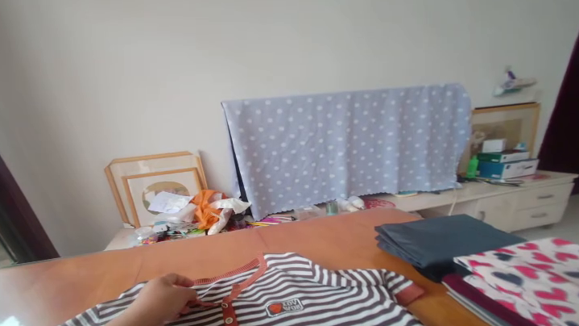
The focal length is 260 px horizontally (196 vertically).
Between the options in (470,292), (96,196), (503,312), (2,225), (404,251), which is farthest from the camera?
(96,196)

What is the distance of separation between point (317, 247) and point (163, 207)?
0.947 meters

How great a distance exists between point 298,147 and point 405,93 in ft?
2.126

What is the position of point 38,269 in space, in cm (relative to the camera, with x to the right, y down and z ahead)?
(-69.1, 38.3, 56.3)

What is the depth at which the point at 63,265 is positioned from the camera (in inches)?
20.85

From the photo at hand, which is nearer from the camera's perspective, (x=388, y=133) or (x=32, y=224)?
(x=32, y=224)

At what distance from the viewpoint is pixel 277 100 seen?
1205 millimetres

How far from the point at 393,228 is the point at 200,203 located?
2.972ft

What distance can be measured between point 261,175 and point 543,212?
2.056 m

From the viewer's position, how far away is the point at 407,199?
1594mm

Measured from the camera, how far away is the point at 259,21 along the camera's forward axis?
1.432 metres

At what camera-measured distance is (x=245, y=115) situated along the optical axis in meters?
1.143

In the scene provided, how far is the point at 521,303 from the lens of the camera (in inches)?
12.98

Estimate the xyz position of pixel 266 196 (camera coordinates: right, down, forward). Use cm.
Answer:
(-11.8, 22.4, 126.1)

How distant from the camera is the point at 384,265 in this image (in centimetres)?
53.1

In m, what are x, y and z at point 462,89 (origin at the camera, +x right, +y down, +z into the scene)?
(0.875, -0.484, 1.596)

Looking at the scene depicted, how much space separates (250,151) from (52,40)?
975 millimetres

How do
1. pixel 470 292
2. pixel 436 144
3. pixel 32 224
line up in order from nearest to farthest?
pixel 470 292 → pixel 32 224 → pixel 436 144

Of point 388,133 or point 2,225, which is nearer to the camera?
point 2,225

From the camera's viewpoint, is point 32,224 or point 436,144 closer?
point 32,224

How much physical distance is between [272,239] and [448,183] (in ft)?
4.768

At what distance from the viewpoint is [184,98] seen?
1.295m

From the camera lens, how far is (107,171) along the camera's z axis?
3.963 feet
